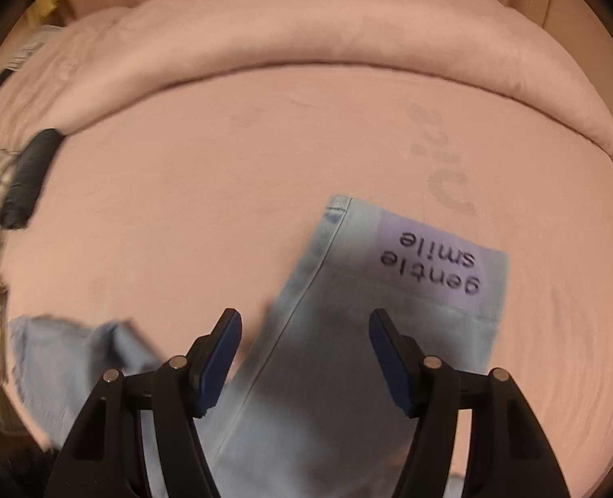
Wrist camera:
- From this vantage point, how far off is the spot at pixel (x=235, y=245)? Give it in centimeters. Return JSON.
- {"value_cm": 17}
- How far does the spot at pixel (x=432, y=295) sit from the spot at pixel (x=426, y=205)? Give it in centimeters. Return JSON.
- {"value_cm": 7}
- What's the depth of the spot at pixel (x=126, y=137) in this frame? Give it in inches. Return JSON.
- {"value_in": 10}
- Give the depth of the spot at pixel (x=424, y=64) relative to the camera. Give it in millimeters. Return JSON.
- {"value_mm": 184}
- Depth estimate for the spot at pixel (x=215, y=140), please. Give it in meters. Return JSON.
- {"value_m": 0.21}
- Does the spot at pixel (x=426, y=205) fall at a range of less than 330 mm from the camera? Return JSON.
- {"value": true}
